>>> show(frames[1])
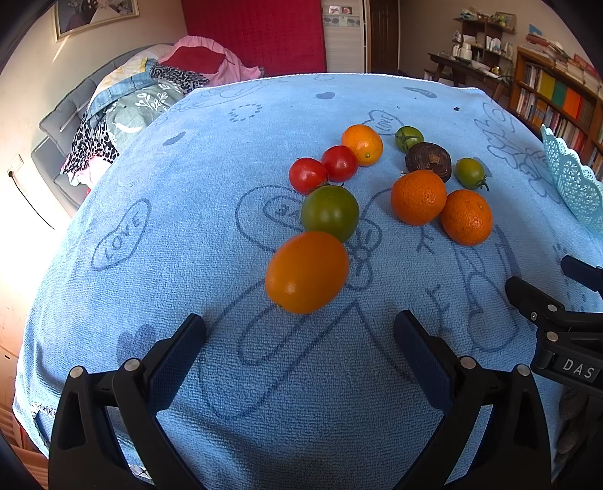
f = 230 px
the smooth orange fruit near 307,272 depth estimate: 97 mm
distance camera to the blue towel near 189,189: 182 mm
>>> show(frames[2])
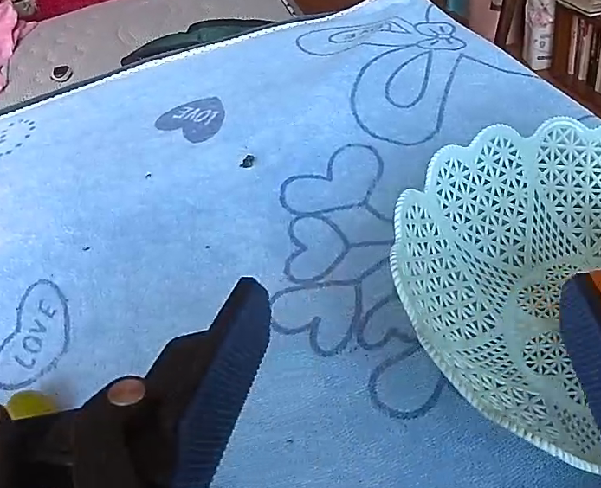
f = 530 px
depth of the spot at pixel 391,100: 406 mm
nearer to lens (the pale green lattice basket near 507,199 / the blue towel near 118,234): the pale green lattice basket
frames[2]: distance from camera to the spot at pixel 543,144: 268 mm
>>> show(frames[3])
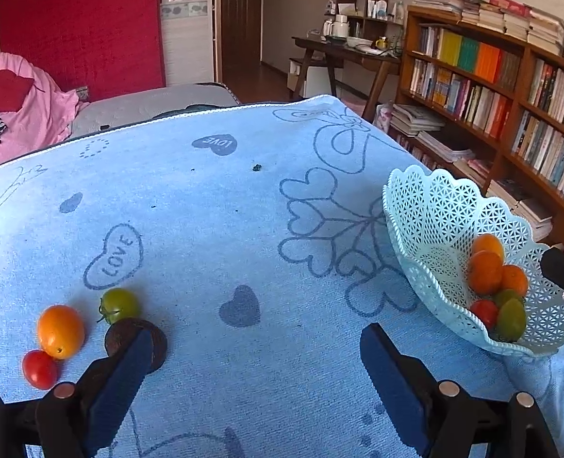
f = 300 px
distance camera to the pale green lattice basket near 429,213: 283 mm
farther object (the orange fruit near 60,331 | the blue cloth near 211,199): the blue cloth
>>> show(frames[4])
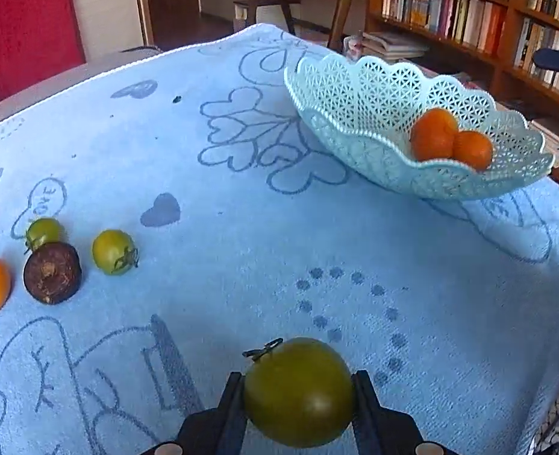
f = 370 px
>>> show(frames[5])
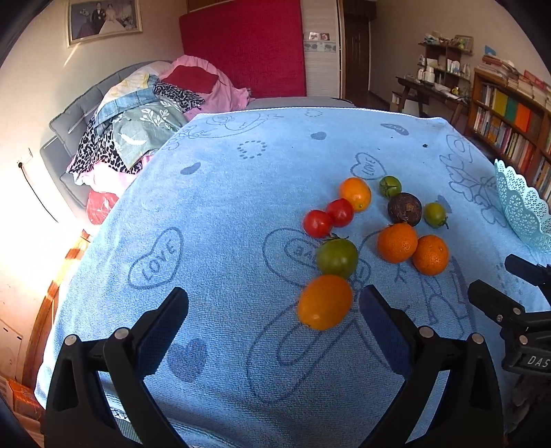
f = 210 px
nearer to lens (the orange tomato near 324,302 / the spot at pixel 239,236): the orange tomato near 324,302
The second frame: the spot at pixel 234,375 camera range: 106 mm
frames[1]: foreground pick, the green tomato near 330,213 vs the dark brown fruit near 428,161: the green tomato
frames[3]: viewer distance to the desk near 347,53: 1646 mm
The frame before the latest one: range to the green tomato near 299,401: 96 mm
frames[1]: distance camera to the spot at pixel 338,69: 2450 mm
